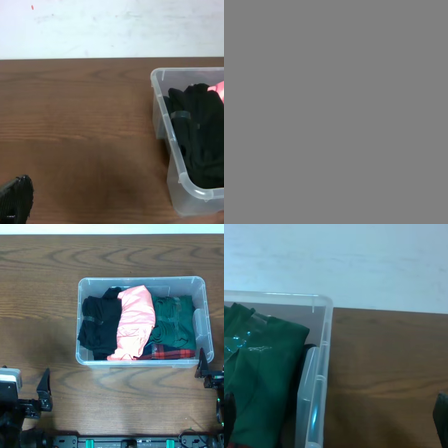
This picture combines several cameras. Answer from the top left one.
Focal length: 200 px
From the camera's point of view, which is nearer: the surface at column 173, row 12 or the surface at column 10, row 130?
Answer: The surface at column 10, row 130.
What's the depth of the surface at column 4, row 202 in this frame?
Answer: 0.077 metres.
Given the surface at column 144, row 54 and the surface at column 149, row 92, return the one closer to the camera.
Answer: The surface at column 149, row 92.
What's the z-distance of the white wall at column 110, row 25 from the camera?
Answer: 0.623 metres.
